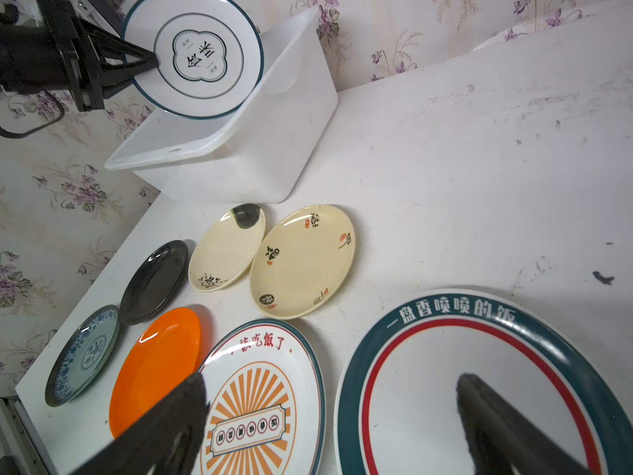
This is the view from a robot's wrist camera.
Query: How far off is the spot at pixel (67,54) from whoever took this picture? Give it in centimetres.
Result: 28.9 cm
Query: How far off is the spot at pixel (444,176) from whoever took this picture? Give it in centimetres.
Result: 30.9 cm
Query: How far off is the spot at pixel (82,64) from whoever took this picture? Give it in centimetres.
Result: 31.0 cm
Query: How far off is the spot at pixel (533,353) from whoever took this picture? Give it in centimetres.
Result: 17.8 cm
Query: How far off is the red-and-teal ringed plate @ (479,349) from whoever took this picture? Give it in centimetres.
Result: 19.9 cm
Query: How far off is the spot at pixel (37,62) from whoever took this picture? Give it in centimetres.
Result: 29.1 cm
